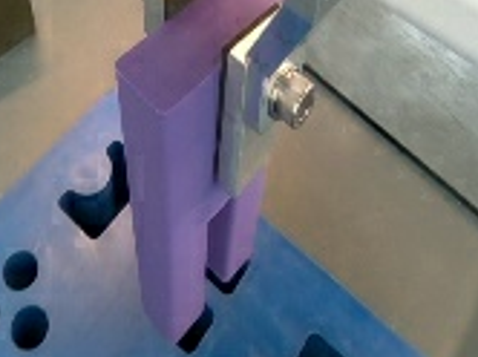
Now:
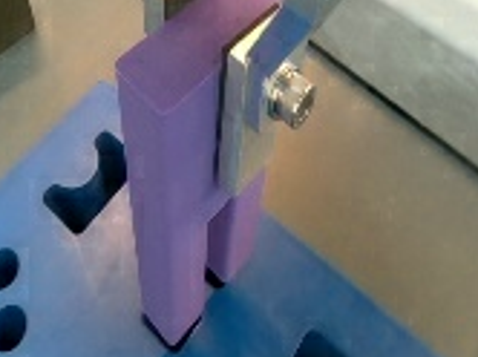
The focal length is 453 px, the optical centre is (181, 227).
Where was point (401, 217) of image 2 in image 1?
[385, 230]
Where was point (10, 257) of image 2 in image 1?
[29, 259]
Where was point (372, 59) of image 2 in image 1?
[359, 82]
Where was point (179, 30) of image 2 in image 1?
moved
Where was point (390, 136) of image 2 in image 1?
[374, 155]
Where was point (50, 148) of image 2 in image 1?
[63, 155]
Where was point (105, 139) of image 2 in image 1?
[116, 148]
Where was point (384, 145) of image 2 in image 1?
[369, 163]
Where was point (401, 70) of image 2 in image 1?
[385, 94]
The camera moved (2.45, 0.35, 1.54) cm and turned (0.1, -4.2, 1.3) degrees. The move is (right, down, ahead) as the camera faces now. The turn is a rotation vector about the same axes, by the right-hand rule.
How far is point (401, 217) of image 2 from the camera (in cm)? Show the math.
Match in image 1: (385, 230)
Lens distortion: small
With the camera's turn undone = (385, 230) rotated by (-0.1, 4.2, -1.3) degrees = (426, 226)
Shift in x = 426 - 401 = 25 px
Pixels from centre = 426 - 181 = 245 px
Depth = (focal length * move right - pixels from centre * move ahead) / shift = (453 * 2.45 - 245 * 1.54) / 25 = (1109.85 - 377.3) / 25 = 732.55 / 25 = 29.3 cm
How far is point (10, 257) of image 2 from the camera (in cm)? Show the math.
Match in image 1: (29, 259)
Lens distortion: small, but non-square pixels can throw off triangulation
Depth by eye ~ 23.8 cm
